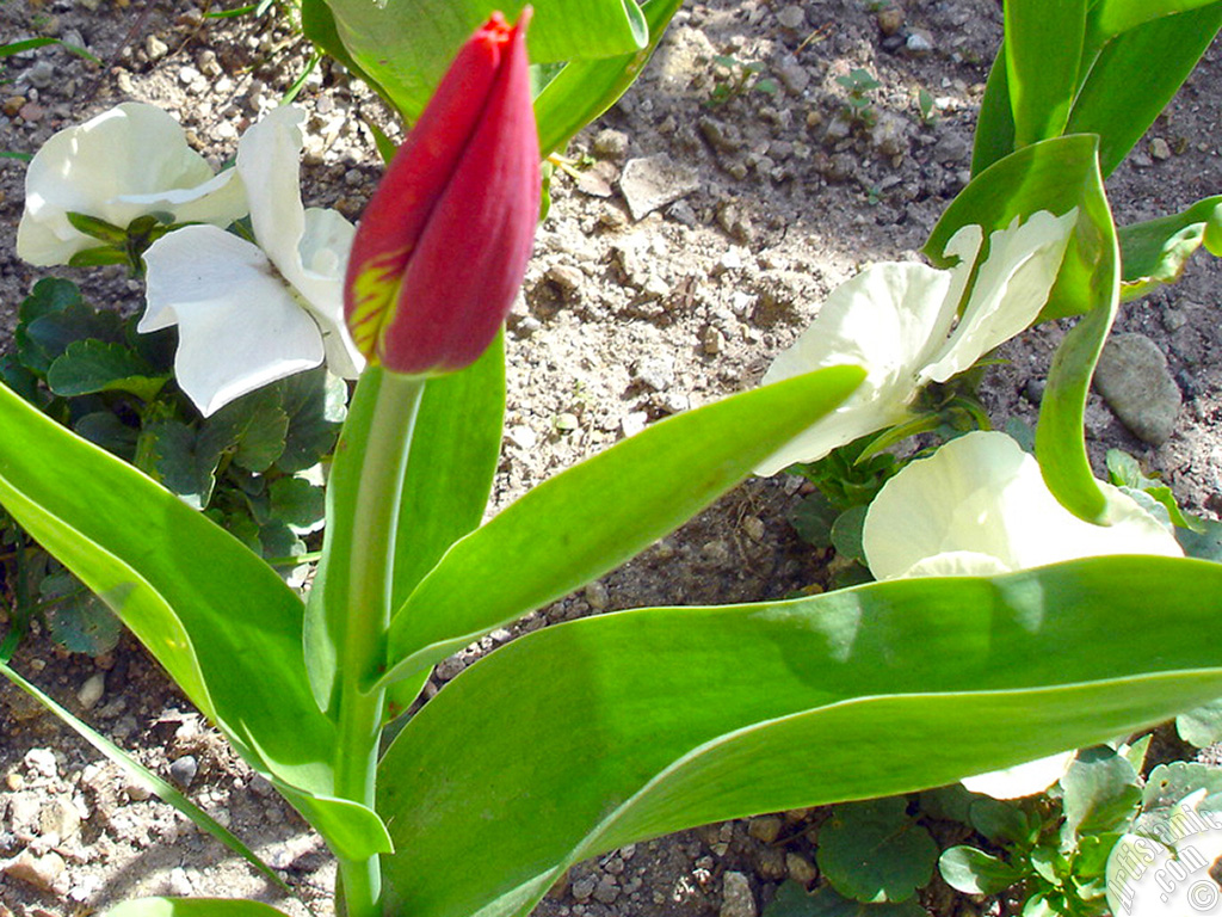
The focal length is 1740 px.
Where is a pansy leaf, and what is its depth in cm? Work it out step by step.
Pixel: (103, 370)
Edge pixels: (50, 365), (168, 376)
Span in pixels = √((168 - 50)² + (376 - 365)²) = 119 px
Real span ≈ 2.6 cm
Depth = focal length · real span / span in pixels = 1740 · 2.6 / 119 = 38.0 cm
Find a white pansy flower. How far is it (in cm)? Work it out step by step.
Pixel: (994, 540)
Edge pixels: (950, 444), (1071, 756)
Span in pixels = √((1071 - 950)² + (756 - 444)²) = 335 px
Real span ≈ 6.4 cm
Depth = focal length · real span / span in pixels = 1740 · 6.4 / 335 = 33.2 cm
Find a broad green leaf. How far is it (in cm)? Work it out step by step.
Pixel: (602, 514)
Edge pixels: (389, 657), (855, 367)
Span in pixels = √((855 - 389)² + (657 - 367)²) = 549 px
Real span ≈ 8.2 cm
Depth = focal length · real span / span in pixels = 1740 · 8.2 / 549 = 26.0 cm
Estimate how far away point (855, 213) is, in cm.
50.2
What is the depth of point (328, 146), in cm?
49.2
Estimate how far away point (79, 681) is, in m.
0.404
